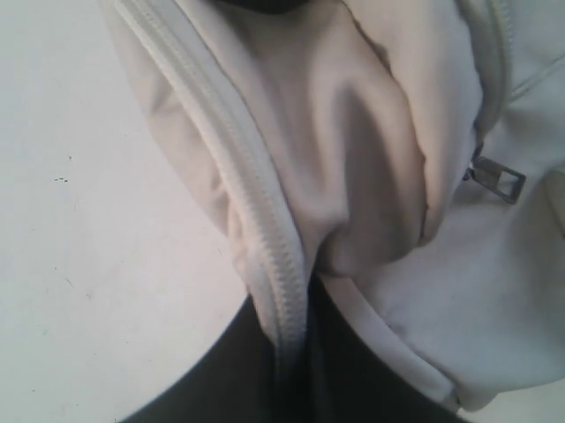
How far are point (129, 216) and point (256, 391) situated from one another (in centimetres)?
24.0

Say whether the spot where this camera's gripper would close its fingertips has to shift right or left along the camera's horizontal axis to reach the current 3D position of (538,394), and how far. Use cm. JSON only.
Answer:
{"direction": "right", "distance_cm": 14.1}

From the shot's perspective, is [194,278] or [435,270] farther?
[194,278]

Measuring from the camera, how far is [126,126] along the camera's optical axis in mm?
298

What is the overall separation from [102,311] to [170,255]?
5.5cm

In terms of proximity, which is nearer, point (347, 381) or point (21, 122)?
point (347, 381)

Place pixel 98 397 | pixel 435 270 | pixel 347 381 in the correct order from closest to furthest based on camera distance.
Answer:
pixel 347 381 → pixel 435 270 → pixel 98 397

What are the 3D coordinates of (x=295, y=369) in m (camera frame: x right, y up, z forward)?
(0.003, -0.038, 0.093)

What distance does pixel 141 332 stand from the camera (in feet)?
0.904

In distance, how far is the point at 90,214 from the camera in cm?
28.7

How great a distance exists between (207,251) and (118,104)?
4.71 inches

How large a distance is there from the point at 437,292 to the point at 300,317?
125 mm

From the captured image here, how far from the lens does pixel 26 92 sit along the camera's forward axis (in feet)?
0.995

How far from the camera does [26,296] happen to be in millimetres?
282

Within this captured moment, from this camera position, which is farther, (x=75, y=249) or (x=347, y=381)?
(x=75, y=249)

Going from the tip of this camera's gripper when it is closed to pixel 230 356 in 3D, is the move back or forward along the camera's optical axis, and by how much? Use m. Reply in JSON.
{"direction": "back", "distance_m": 0.042}

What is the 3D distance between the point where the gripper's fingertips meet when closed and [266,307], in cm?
2.7

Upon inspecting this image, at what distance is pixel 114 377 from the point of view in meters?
0.273

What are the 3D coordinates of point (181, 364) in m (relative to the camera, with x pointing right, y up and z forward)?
(-0.062, -0.107, 0.271)

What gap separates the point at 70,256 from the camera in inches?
11.18

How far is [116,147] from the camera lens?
0.295m

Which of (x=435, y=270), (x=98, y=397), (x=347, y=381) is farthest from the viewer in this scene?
(x=98, y=397)

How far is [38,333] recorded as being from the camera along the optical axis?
0.279 metres

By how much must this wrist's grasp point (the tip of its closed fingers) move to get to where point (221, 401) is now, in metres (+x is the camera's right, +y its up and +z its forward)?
(-0.010, 0.001, -0.056)

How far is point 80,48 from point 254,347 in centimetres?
29.5

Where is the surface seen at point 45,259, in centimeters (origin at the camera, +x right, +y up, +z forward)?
(-15.3, -4.4, 28.5)

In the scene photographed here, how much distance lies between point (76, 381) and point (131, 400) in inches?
1.45
